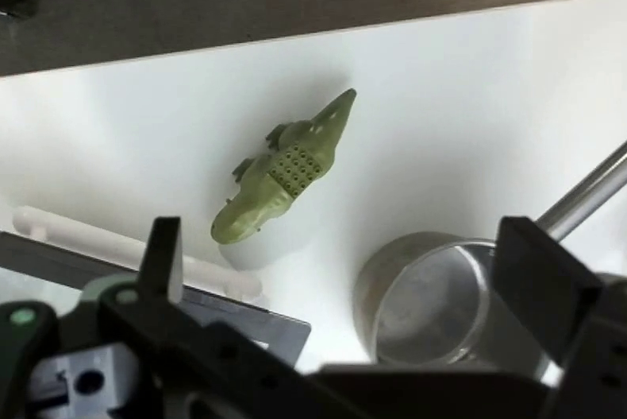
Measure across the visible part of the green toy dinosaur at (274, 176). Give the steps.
True size ≈ 16.4 cm
Edge pixels: (213, 238), (356, 94)
Apparent size = sqrt((356 - 213)^2 + (238 - 94)^2) = 203 px
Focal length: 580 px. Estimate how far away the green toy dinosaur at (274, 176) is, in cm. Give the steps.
Distance from the camera = focal length * true size / apparent size = 580 * 16.4 / 203 = 46.9 cm
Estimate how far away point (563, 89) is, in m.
0.524
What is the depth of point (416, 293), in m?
0.521
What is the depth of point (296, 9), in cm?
118.7
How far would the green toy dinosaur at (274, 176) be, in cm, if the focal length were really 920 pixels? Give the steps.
Distance from the camera = focal length * true size / apparent size = 920 * 16.4 / 203 = 74.3 cm
